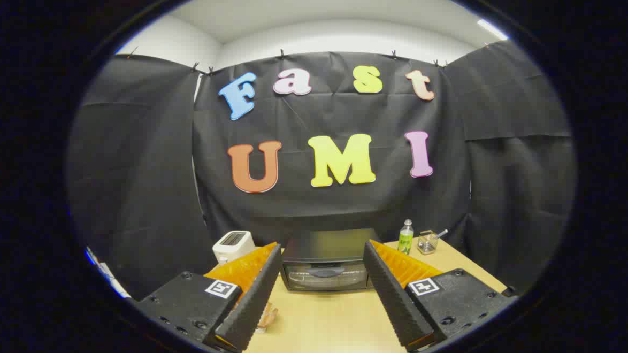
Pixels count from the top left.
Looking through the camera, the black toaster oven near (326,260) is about 17 inches away.
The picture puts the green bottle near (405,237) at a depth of 23 inches.
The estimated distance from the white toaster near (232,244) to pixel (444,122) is 57 inches.
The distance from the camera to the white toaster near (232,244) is 23 inches.
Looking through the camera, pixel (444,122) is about 33 inches away.
